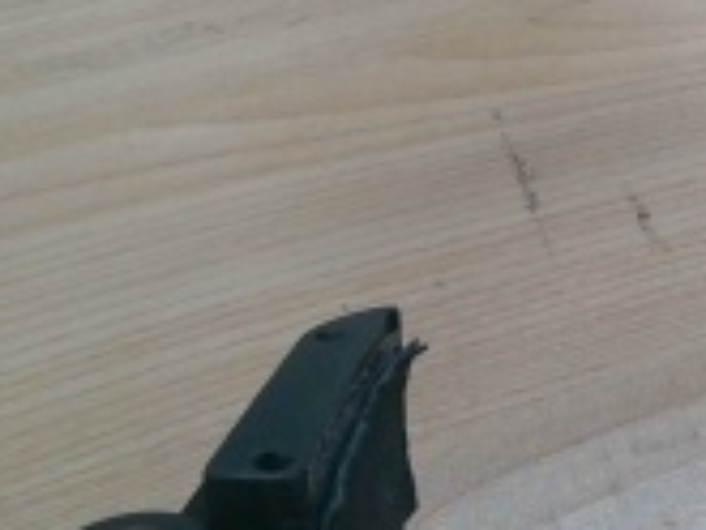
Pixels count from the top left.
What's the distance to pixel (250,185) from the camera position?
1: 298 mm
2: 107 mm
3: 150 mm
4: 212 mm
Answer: 4
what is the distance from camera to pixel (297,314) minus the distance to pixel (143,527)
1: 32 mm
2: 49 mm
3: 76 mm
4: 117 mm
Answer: 4
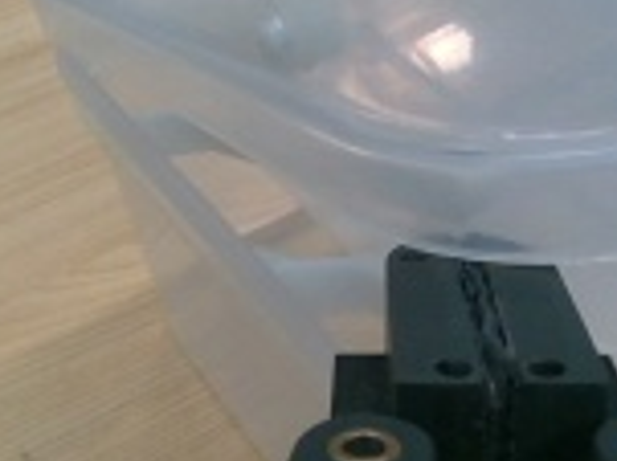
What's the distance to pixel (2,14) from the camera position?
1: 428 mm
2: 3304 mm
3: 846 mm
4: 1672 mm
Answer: 1
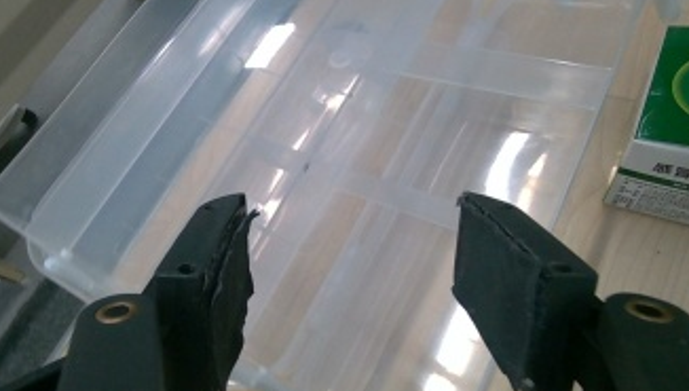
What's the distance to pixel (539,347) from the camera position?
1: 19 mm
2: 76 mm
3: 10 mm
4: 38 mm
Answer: 2
